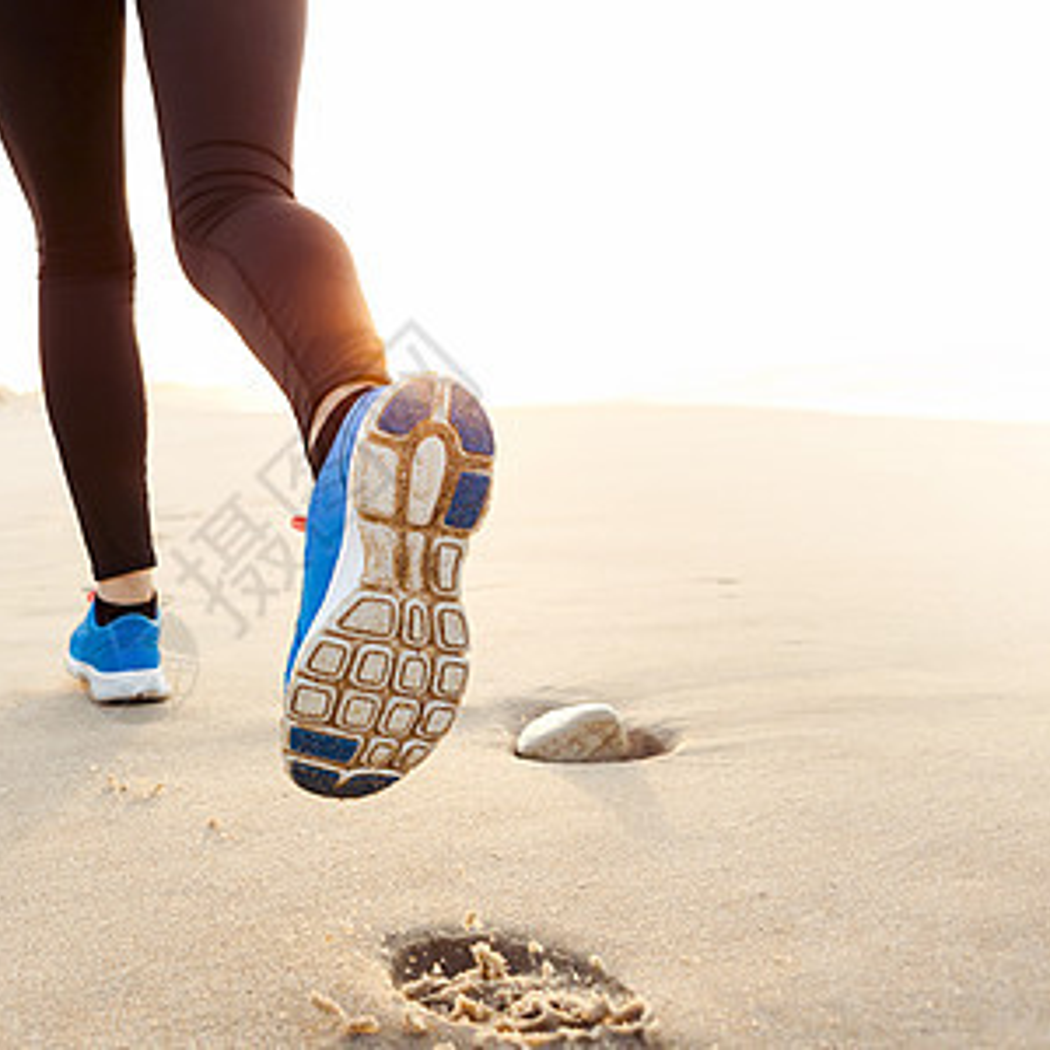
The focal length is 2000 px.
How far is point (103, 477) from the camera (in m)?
1.748
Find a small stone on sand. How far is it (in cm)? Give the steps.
Pixel: (575, 736)
Edges: (516, 740), (624, 733)
Apparent size = √((624 - 516)² + (740 - 733)²) = 108 px
True size ≈ 8.6 cm
Distance = focal length × true size / apparent size = 2000 × 8.6 / 108 = 159.3 cm
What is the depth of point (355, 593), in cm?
118.3
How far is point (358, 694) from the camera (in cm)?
118.5
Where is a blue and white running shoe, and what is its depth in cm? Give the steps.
Pixel: (386, 586)
Edges: (344, 796), (428, 376)
Apparent size = √((428 - 344)² + (796 - 376)²) = 428 px
True size ≈ 25.4 cm
Distance = focal length × true size / apparent size = 2000 × 25.4 / 428 = 118.7 cm
